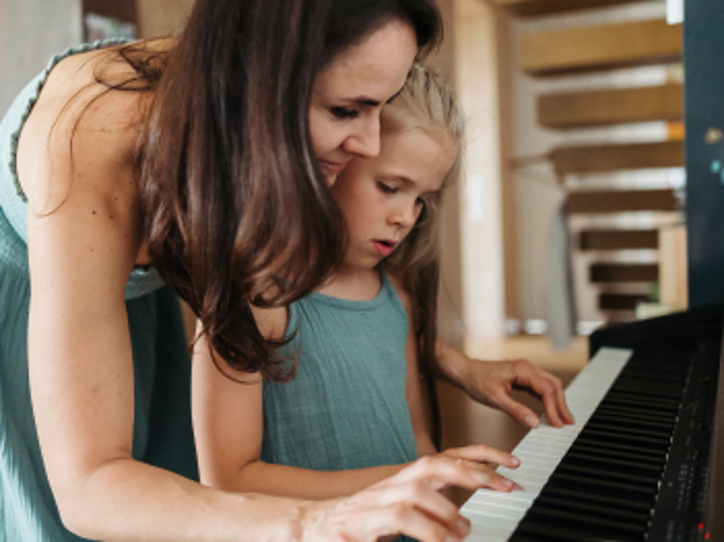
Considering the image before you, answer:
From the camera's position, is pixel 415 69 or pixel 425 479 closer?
pixel 425 479

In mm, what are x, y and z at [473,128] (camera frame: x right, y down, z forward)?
(757, -976, 5414)

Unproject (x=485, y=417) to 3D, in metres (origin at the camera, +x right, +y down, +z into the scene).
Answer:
(0.53, 0.63, 3.45)

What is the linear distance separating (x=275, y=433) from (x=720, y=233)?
99 cm

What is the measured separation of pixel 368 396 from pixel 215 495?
420 millimetres

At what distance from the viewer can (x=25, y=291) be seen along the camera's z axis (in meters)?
1.04

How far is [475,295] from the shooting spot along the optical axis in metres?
6.21

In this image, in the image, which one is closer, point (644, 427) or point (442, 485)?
point (442, 485)

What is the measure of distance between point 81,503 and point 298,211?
13.3 inches

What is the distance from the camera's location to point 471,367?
1.31 meters

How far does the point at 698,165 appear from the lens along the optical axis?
61.1 inches

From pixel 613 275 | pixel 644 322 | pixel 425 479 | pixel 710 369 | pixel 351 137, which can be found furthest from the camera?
pixel 613 275

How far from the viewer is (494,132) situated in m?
6.05

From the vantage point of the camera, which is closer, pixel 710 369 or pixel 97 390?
pixel 97 390

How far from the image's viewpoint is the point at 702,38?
5.02 feet

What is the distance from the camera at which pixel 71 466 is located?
73 cm

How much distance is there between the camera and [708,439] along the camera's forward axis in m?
0.83

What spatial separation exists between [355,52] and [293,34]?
3.4 inches

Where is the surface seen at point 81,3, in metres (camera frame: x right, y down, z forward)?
(-0.77, -0.73, 2.10)

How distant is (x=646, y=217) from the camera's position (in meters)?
6.10

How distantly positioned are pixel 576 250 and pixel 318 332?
4.61 meters

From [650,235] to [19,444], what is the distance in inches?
170

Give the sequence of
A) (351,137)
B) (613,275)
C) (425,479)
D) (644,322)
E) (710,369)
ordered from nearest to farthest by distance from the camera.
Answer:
(425,479) → (351,137) → (710,369) → (644,322) → (613,275)
